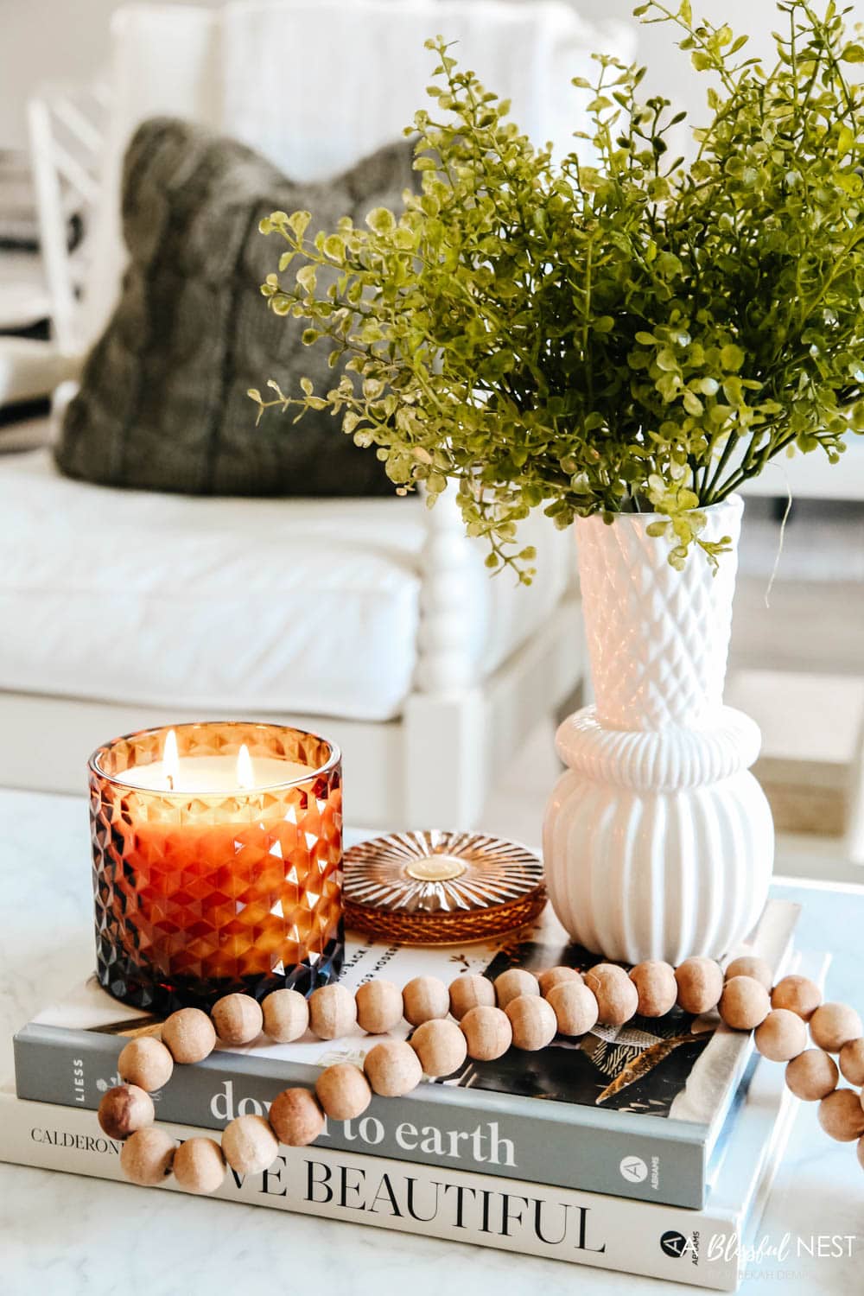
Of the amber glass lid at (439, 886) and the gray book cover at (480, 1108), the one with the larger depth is the amber glass lid.
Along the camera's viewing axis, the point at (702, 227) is 87.8cm out.
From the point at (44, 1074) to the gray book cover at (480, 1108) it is 18.3cm.
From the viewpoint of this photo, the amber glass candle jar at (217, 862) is 89.3cm away.
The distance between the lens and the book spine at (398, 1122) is 84.5cm.
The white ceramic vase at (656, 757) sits 93.6cm from the camera.
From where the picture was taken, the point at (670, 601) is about 93.1cm away.
